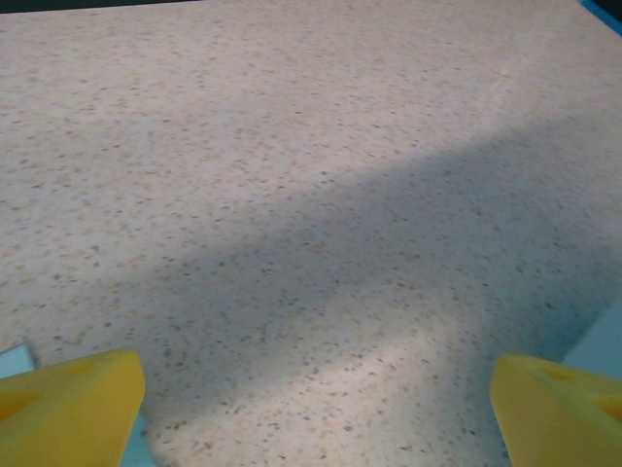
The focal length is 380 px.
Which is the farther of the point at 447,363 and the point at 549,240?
the point at 549,240

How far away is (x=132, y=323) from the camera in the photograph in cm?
22.0

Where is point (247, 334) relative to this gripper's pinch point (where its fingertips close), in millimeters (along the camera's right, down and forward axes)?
(-39, 27, 134)

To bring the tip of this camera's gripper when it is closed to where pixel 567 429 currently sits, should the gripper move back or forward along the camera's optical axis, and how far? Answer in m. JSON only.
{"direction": "back", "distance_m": 0.026}

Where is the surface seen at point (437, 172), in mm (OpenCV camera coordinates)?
(108, -51, 322)

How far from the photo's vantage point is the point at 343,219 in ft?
0.924

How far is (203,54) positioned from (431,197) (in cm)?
24.6

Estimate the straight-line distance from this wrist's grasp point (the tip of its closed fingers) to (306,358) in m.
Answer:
0.139

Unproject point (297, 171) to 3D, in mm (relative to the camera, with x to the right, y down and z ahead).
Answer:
(-10, -48, 298)

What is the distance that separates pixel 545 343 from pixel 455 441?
9.8 cm

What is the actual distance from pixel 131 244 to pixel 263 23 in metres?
0.279

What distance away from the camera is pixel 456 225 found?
295 millimetres

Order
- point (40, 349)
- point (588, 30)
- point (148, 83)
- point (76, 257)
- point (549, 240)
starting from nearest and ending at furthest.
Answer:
1. point (40, 349)
2. point (76, 257)
3. point (549, 240)
4. point (148, 83)
5. point (588, 30)

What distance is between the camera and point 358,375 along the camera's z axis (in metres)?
0.225

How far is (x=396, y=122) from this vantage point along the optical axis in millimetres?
346

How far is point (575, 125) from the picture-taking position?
1.275 ft

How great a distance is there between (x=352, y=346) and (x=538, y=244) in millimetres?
180

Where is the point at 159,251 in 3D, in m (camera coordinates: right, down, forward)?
(-0.098, 0.012, 0.246)

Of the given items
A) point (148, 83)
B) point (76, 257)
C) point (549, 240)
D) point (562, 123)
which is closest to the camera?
point (76, 257)

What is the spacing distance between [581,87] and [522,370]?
1.574 ft

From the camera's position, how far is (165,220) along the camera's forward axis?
25.8cm

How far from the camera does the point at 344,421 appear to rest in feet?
0.692

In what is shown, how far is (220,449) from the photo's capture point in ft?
0.639

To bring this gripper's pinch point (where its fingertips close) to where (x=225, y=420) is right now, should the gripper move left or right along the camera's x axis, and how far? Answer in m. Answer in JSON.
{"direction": "left", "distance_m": 0.047}

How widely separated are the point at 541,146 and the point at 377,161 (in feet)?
0.573

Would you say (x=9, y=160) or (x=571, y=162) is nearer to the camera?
(x=9, y=160)
